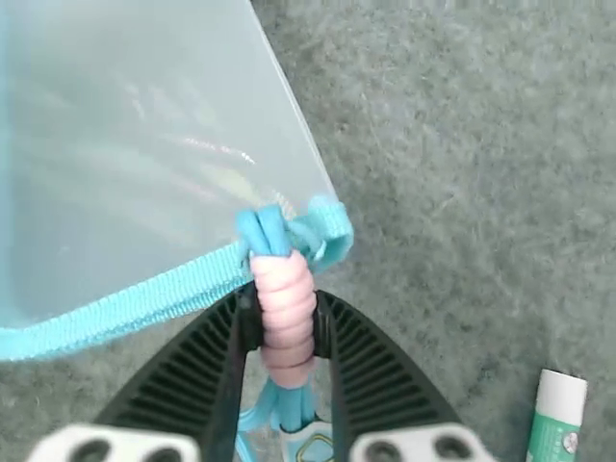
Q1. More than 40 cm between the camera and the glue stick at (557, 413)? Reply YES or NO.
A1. NO

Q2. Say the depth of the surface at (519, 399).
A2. 21.9 cm.

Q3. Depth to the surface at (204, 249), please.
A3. Around 22.1 cm.

